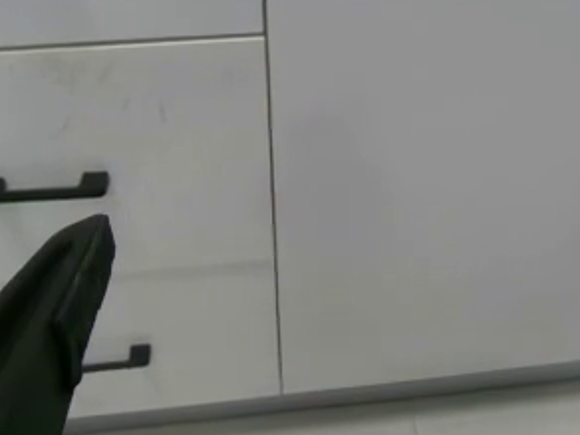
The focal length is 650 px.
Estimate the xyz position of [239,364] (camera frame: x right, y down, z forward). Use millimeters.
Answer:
(-56, 162, 701)

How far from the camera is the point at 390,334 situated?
0.704 meters

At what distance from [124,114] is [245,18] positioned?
0.393 ft

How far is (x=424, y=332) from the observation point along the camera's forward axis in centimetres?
70.9

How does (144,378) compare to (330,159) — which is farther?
(144,378)

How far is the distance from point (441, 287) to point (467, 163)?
0.489 feet

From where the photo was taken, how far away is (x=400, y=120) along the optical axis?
0.549 meters

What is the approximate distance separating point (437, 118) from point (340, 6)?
12.9 cm

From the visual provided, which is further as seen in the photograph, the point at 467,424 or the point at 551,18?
the point at 467,424

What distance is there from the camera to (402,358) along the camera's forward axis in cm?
72.9

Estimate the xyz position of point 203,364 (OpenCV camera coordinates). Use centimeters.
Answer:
(-9.4, 16.0, 69.4)

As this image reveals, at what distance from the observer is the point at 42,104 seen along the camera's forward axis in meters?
0.504

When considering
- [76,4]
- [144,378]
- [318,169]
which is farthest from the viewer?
[144,378]

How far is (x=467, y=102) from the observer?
1.793 feet

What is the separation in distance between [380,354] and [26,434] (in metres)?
0.658

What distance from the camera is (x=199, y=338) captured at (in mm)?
668

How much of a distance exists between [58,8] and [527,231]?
0.460 metres

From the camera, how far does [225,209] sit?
0.579 m

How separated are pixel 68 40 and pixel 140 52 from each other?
0.050 m

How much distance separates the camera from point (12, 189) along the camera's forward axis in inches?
21.33

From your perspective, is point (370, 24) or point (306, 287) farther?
point (306, 287)

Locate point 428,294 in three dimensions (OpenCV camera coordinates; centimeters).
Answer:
(14.5, 8.2, 67.3)

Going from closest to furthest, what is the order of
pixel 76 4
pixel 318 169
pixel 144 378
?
pixel 76 4, pixel 318 169, pixel 144 378
